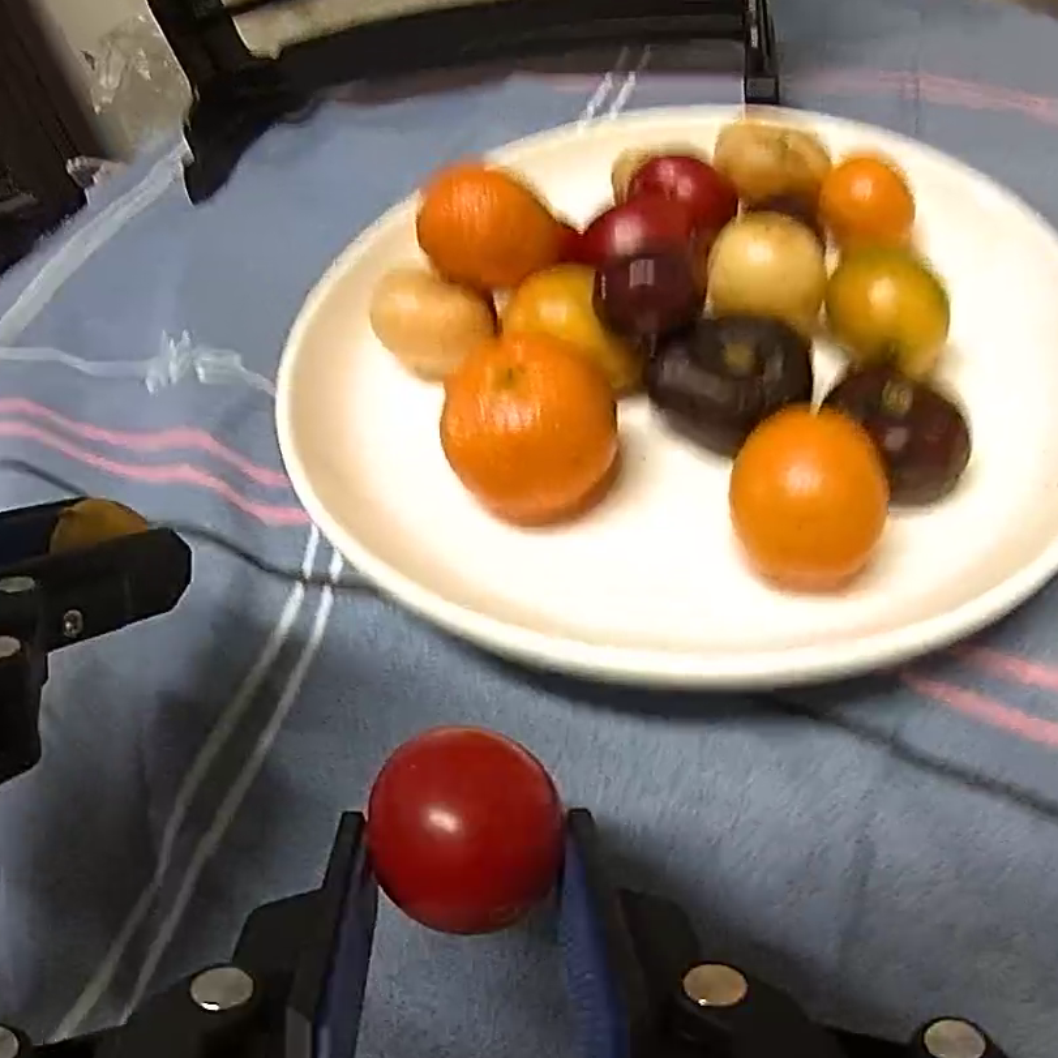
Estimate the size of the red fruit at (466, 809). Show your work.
Physical size ≈ 3.1 cm
Edges: (466, 727), (466, 936)
Apparent size = 936 - 727 = 209 px
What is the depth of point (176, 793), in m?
0.209
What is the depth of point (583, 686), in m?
0.192
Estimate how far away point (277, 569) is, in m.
0.240
